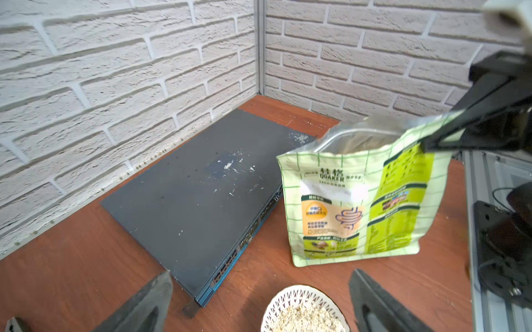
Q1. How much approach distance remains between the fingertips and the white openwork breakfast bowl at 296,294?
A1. about 9.7 centimeters

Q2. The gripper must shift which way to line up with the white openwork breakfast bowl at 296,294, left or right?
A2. right

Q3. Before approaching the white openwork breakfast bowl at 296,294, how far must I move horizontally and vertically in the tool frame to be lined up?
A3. right: 4.8 centimeters / down: 17.3 centimeters

